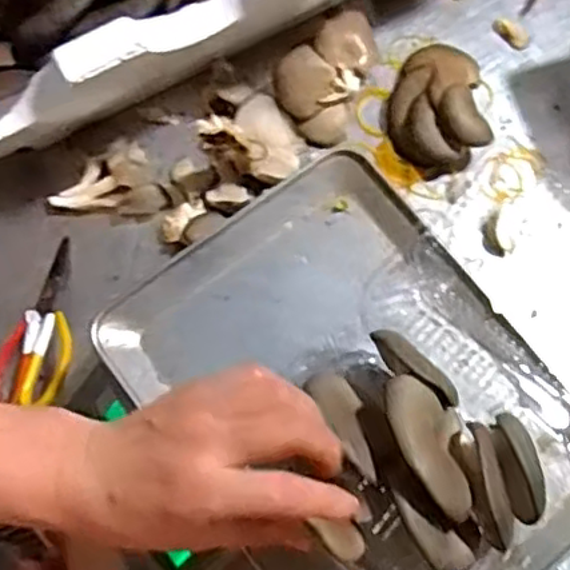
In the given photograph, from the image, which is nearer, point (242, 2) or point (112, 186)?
point (242, 2)

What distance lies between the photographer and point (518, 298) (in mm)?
632

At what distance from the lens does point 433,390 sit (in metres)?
0.449

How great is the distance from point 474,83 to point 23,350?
0.448 meters

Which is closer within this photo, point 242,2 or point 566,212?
point 242,2

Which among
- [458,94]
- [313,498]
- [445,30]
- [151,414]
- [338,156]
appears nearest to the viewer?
[313,498]

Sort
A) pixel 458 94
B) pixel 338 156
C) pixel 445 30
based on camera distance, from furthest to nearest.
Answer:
pixel 445 30 > pixel 458 94 > pixel 338 156

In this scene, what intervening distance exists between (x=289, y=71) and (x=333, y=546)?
16.35 inches

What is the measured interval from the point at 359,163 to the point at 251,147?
11.7 cm

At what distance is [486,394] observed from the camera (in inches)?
20.14

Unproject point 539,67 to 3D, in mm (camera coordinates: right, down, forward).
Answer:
(235, -200, 694)

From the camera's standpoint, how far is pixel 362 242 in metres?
0.555

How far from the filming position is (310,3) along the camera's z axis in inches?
26.47

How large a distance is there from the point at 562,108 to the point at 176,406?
481 millimetres

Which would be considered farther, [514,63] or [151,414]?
[514,63]

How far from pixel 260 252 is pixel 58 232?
21.5cm

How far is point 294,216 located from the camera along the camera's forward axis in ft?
1.843

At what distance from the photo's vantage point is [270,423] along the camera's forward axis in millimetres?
363

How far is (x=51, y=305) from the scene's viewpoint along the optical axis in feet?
2.146

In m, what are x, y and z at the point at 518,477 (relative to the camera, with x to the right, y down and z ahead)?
(0.145, 0.119, 0.449)

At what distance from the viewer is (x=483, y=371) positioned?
0.519m

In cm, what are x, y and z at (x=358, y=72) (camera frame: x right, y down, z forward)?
(6.6, -18.4, 67.6)

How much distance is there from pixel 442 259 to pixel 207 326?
17.2 centimetres
